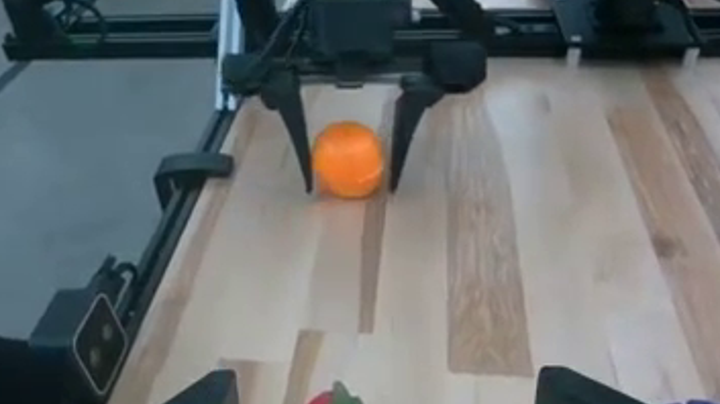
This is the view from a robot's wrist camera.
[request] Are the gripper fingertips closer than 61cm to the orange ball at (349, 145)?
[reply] Yes.
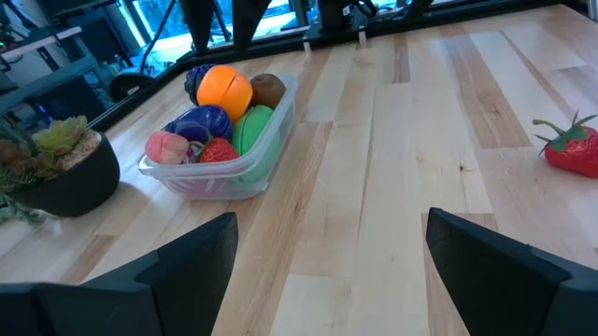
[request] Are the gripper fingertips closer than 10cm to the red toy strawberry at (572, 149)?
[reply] No.
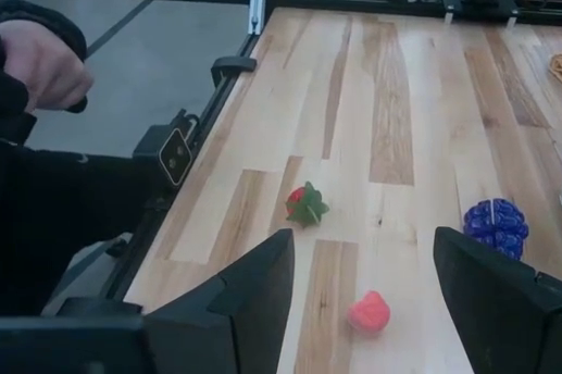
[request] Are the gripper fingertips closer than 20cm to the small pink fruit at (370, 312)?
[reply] Yes.
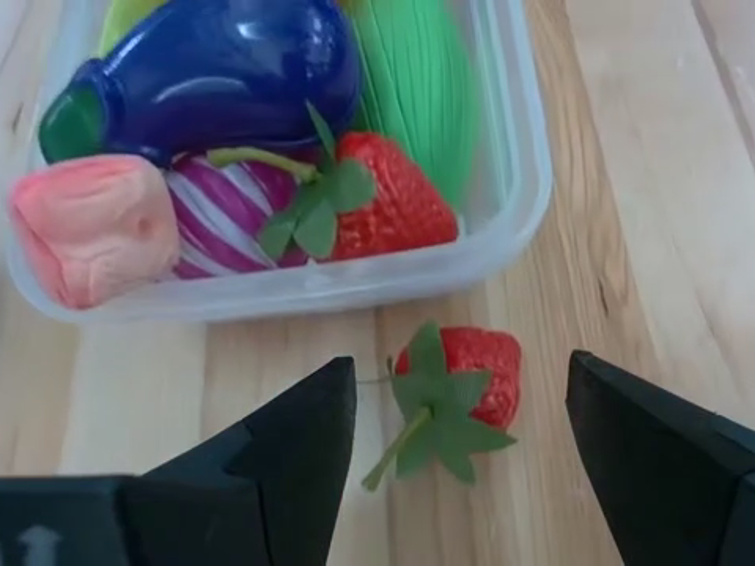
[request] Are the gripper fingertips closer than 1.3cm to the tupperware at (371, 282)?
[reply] No.
